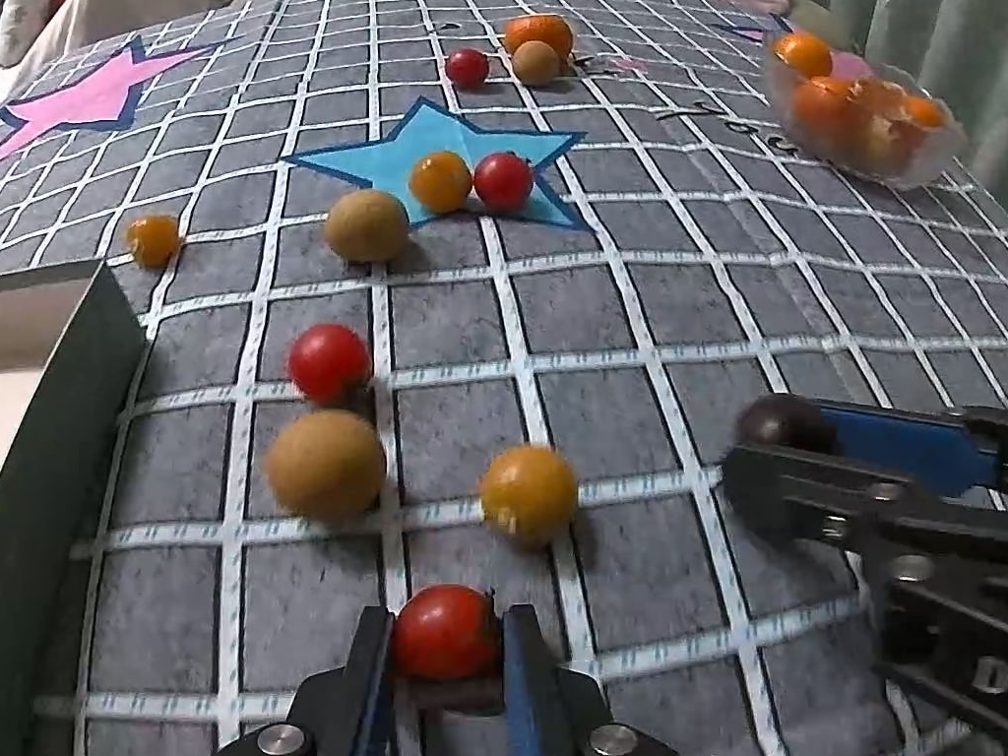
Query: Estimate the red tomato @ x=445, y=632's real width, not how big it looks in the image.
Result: Just about 0.020 m.
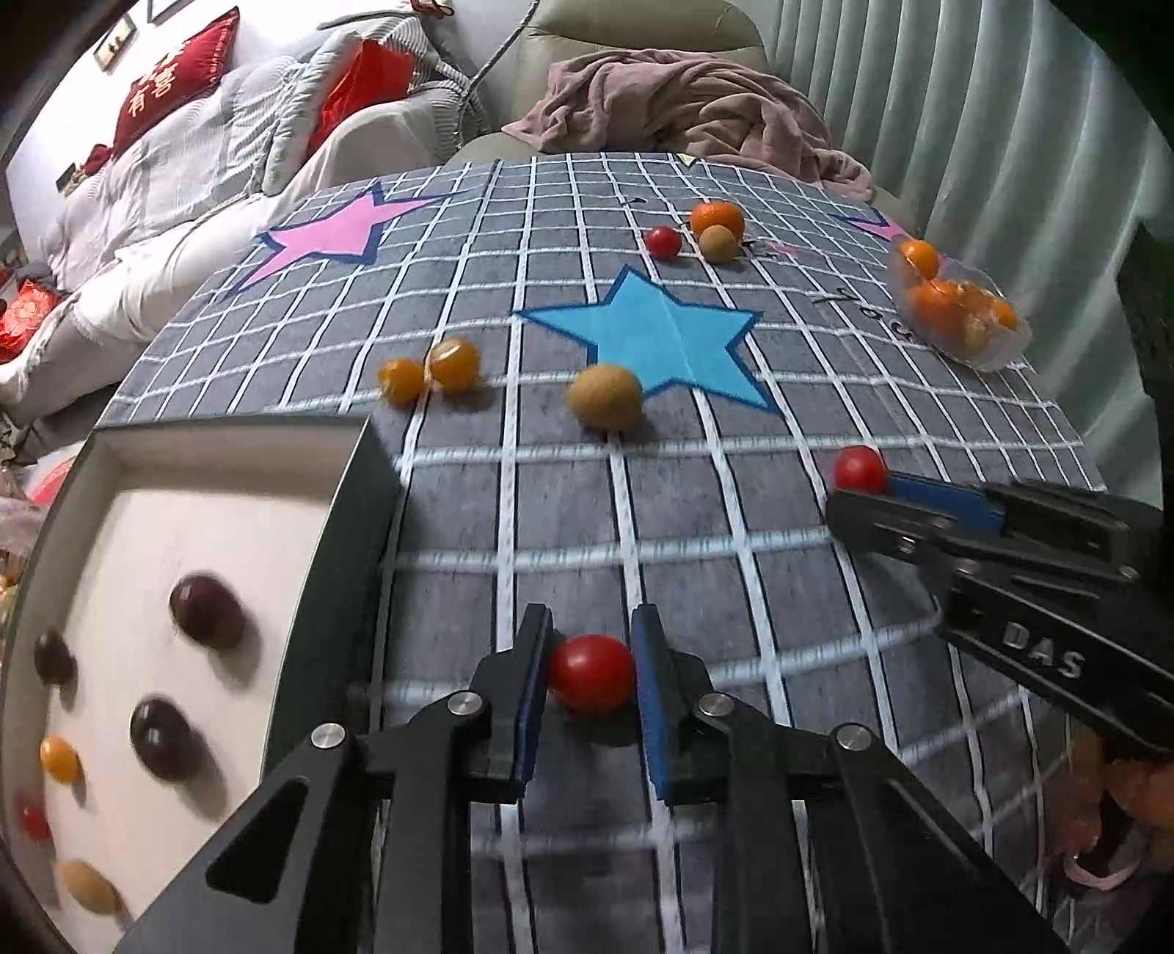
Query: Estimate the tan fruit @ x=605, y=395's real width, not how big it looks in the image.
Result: Just about 0.027 m.
